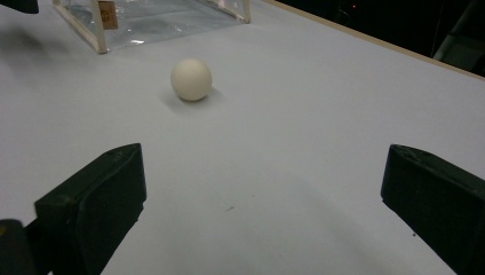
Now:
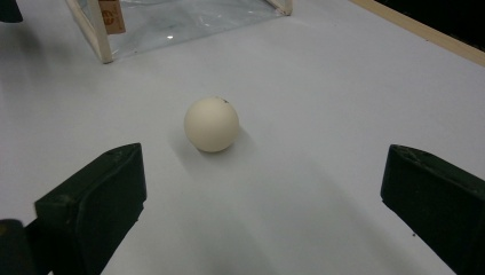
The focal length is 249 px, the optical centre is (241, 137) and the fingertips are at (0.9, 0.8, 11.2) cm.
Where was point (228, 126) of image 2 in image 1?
[204, 79]
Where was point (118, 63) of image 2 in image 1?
[111, 54]
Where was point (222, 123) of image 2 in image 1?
[199, 76]
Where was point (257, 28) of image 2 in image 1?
[223, 30]
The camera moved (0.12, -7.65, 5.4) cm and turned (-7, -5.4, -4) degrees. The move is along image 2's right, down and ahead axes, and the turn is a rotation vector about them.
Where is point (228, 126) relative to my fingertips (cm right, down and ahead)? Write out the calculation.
Match in image 1: (204, 79)
Lens distortion: small
With the camera's turn undone = (204, 79) rotated by (7, 5.4, 4) degrees = (232, 45)
Parallax in y = 45 - 126 = -81 px
Pixels from centre = 45 - 137 = -92 px
Depth = (focal length × move down - pixels from centre × move ahead) / parallax = (249 × (-7.65) - (-92) × 5.4) / (-81) = (-1904.85 - (-496.8)) / (-81) = -1408.05 / (-81) = 17.4 cm
Right of the camera = (x - centre x) × depth / focal length = (228 - 241) × 17.4 / 249 = -0.9 cm
Down from the camera = (y - centre y) × depth / focal length = (126 - 137) × 17.4 / 249 = -0.8 cm
From the fingertips = (right, down, depth) - fingertips = (-0.9, -0.8, 17.4) - (0.9, 0.8, 11.2) = (-1.8, -1.6, 6.2) cm
Between the fingers? no
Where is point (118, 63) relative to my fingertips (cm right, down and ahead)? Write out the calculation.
Match in image 1: (111, 54)
Lens distortion: small
With the camera's turn undone = (111, 54) rotated by (7, 5.4, 4) degrees = (141, 15)
Parallax in y = 15 - 63 = -48 px
Pixels from centre = 15 - 137 = -122 px
Depth = (focal length × move down - pixels from centre × move ahead) / parallax = (249 × (-7.65) - (-122) × 5.4) / (-48) = (-1904.85 - (-658.8)) / (-48) = -1246.05 / (-48) = 26.0 cm
Right of the camera ≈ -13.0 cm
Down from the camera ≈ -7.9 cm
From the fingertips = (right, down, depth) - fingertips = (-13.0, -7.9, 26.0) - (0.9, 0.8, 11.2) = (-13.9, -8.7, 14.8) cm
Between the fingers? no
